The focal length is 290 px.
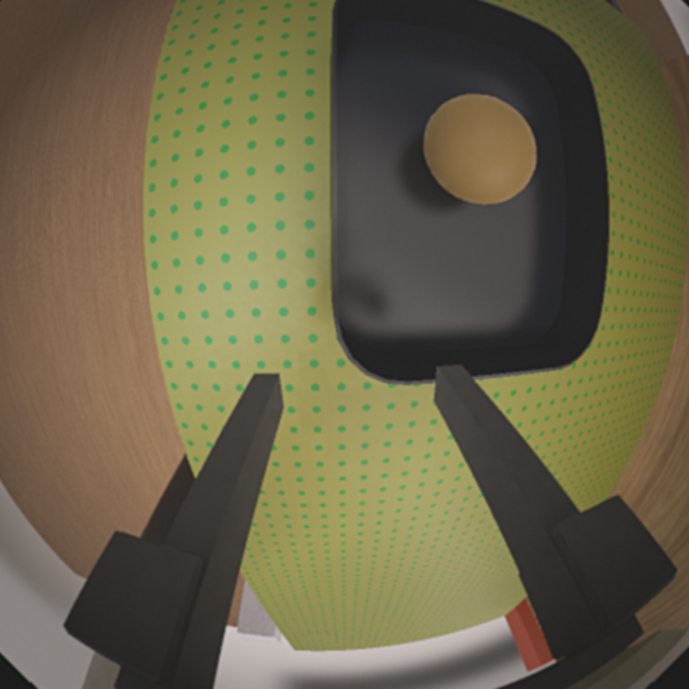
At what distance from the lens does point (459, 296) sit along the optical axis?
7.57 inches

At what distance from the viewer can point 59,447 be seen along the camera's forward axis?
132.9 centimetres

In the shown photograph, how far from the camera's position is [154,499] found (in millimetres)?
1473

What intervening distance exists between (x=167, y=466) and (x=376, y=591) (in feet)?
4.957

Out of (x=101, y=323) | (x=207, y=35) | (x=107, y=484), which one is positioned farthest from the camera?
(x=107, y=484)

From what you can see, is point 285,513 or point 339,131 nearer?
point 339,131

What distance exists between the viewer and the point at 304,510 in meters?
0.257

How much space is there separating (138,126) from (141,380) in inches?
46.81

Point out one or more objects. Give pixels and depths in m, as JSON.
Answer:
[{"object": "tray", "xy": [434, 244], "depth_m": 0.179}, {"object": "ball", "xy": [480, 148], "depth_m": 0.106}]

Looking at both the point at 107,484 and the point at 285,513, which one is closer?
the point at 285,513

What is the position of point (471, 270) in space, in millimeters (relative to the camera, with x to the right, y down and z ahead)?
(88, -50, 186)

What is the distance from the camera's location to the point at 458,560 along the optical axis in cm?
32.5

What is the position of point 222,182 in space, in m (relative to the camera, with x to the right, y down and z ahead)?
(-0.080, -0.104, 0.159)

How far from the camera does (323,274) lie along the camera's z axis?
0.605 ft

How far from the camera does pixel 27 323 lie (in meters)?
1.024

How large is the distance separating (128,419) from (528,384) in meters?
1.731

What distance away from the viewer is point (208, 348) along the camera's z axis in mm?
196

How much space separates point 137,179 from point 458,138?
135.2 cm
